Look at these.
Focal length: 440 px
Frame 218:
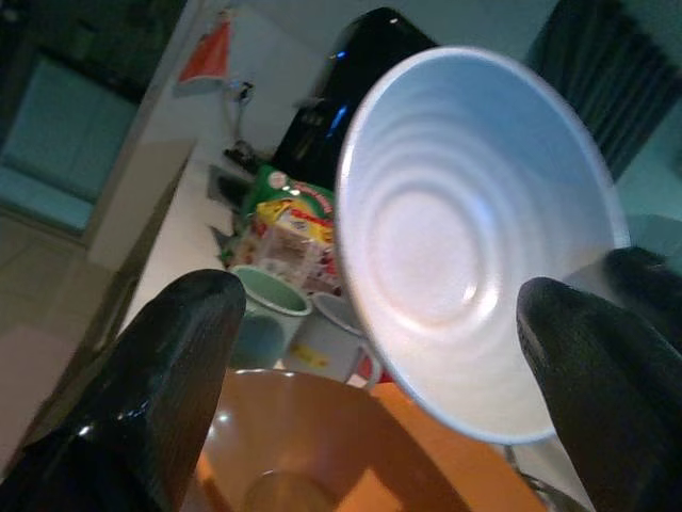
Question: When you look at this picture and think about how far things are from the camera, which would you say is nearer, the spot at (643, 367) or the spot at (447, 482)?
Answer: the spot at (643, 367)

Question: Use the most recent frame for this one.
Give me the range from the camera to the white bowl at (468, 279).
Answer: 205 millimeters

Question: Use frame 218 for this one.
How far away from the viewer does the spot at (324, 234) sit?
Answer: 585 millimeters

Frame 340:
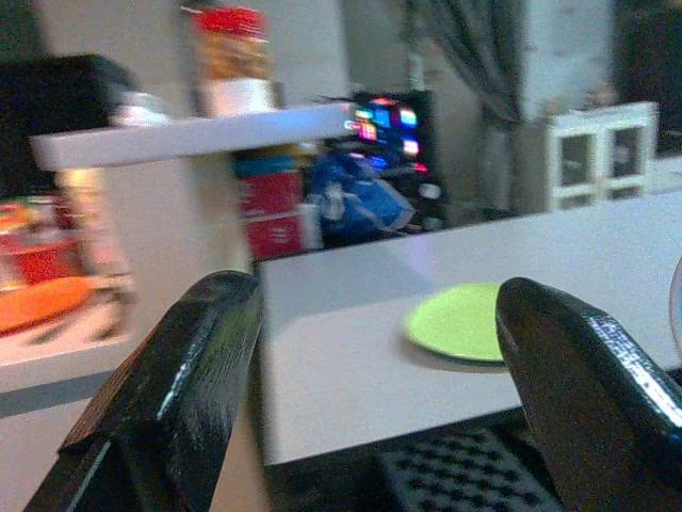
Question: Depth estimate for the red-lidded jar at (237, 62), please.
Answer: 510 millimeters

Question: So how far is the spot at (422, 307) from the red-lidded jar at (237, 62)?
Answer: 395 millimeters

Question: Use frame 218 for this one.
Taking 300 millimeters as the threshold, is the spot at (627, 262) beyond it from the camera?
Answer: no

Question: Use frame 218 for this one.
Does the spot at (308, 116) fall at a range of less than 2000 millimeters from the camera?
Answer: yes

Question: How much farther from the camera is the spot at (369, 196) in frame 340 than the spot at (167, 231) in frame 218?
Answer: 525 millimeters

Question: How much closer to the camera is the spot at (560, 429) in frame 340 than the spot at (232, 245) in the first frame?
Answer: 554 millimeters

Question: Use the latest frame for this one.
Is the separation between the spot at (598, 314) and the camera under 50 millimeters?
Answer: no

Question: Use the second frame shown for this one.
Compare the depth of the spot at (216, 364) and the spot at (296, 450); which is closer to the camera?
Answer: the spot at (216, 364)

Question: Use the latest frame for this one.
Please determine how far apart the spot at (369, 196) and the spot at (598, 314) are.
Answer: 1099 millimeters

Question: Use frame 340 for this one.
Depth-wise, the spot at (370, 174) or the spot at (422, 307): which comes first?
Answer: the spot at (422, 307)

